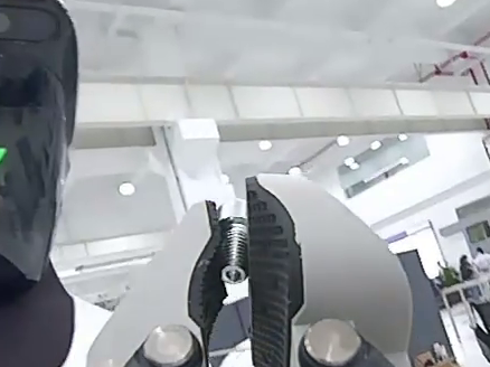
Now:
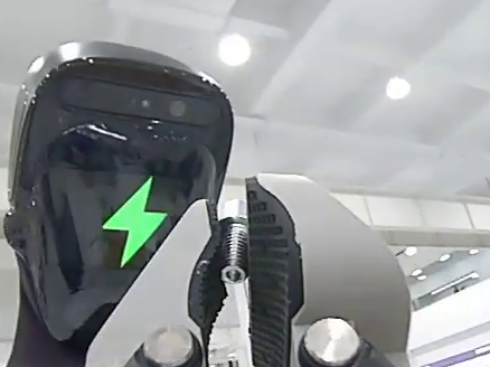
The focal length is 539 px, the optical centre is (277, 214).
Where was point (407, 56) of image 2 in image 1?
out of view
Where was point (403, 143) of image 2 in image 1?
[328, 30]
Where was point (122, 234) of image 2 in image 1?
out of view
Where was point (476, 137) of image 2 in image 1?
[401, 20]
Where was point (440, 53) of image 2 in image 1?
out of view
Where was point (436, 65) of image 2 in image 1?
out of view
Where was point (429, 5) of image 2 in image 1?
out of view
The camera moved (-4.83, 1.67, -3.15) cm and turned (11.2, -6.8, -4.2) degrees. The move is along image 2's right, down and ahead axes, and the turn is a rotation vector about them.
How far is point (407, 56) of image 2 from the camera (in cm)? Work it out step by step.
In image 1: out of view, so can't triangulate
Depth ≈ 495.5 cm
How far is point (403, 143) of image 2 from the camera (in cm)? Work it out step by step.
In image 1: (328, 30)
Lens distortion: small
Corrected for the turn = (328, 30) rotated by (-11.2, 6.8, 4.2) degrees = (399, 146)
Parallax in x = 399 - 403 = -4 px, too small to triangulate
Depth ≈ 620.6 cm
